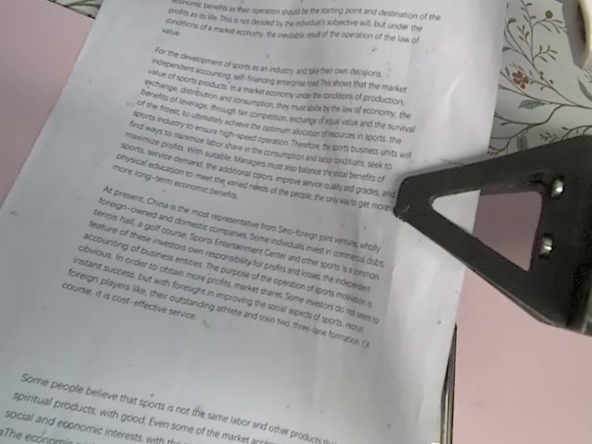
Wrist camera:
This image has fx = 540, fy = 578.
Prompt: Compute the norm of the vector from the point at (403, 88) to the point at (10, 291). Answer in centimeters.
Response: 18.2 cm.

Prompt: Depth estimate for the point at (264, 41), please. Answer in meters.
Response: 0.320 m.

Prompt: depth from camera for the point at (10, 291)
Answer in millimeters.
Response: 257 mm.

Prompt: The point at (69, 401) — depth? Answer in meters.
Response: 0.246 m.

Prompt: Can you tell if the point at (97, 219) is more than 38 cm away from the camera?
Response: Nope.

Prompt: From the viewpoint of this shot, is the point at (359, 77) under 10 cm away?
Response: Nope.

